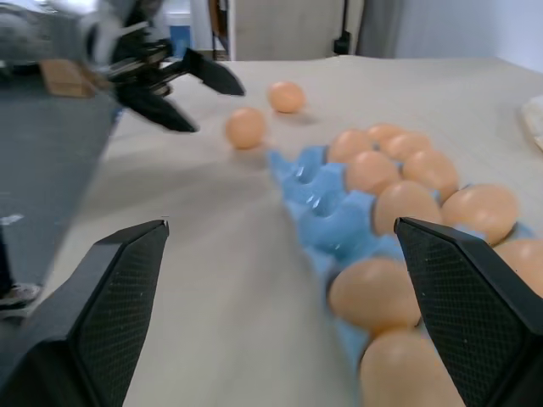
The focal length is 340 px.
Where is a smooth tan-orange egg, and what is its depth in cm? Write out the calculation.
Pixel: (370, 173)
Edge pixels: (345, 172), (399, 172)
Apparent span = 399 - 345 = 54 px
Actual span: about 3.8 cm
Depth = focal length * actual span / apparent span = 340 * 3.8 / 54 = 23.9 cm
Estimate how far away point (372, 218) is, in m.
0.217
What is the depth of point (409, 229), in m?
0.096
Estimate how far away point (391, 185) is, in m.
0.222
